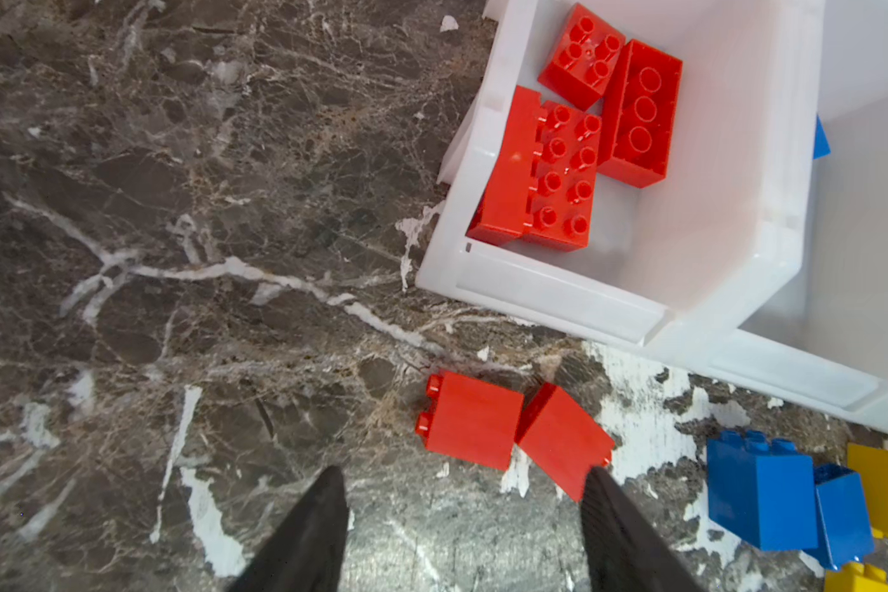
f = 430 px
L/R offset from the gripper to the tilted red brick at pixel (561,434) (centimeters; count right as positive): 4.7
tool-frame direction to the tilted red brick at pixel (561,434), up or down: down
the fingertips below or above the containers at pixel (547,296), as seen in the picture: below
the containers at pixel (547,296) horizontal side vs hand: right
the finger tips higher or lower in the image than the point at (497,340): lower
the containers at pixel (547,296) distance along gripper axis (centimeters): 8.9
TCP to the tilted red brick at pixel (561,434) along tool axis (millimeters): 78
